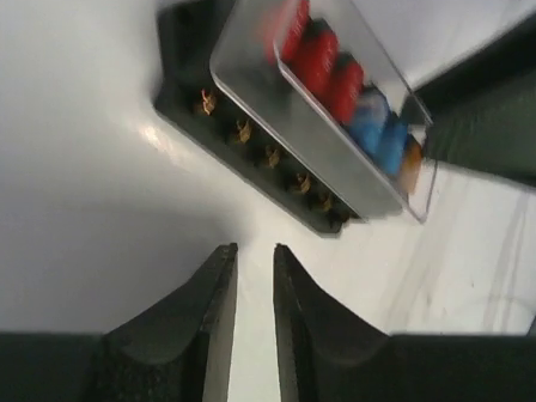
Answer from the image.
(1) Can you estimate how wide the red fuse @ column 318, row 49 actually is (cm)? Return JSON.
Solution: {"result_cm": 1}
